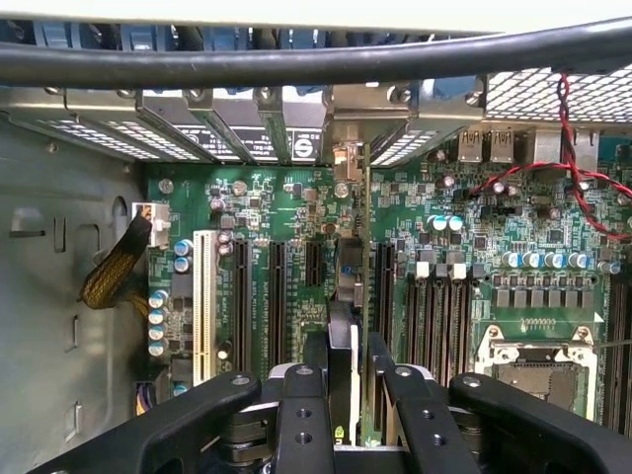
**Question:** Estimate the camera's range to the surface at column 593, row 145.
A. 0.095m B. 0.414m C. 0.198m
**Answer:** C

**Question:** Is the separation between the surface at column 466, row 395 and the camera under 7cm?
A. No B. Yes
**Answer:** A

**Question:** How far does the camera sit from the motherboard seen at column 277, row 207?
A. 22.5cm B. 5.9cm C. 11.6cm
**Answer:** A

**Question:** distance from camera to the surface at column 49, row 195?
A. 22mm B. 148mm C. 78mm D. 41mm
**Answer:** B

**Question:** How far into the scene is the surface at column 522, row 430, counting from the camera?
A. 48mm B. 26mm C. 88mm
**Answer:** C

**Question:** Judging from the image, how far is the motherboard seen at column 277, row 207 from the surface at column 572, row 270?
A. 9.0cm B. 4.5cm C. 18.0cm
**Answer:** C

